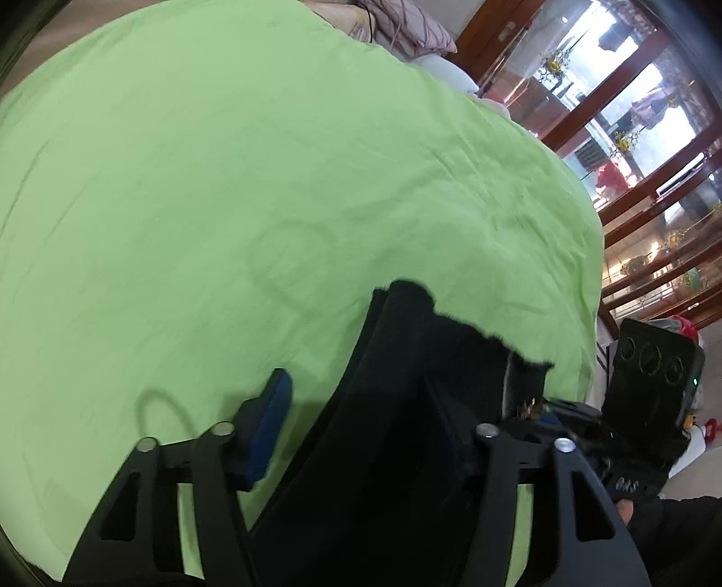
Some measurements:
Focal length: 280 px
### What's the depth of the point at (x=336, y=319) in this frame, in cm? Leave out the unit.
13.2

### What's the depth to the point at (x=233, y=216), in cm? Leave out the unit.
12.6

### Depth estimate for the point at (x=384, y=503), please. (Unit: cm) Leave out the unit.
10.3

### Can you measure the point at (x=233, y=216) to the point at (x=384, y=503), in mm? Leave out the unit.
156

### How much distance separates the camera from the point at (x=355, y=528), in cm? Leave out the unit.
9.5

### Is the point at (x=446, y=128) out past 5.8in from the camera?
Yes

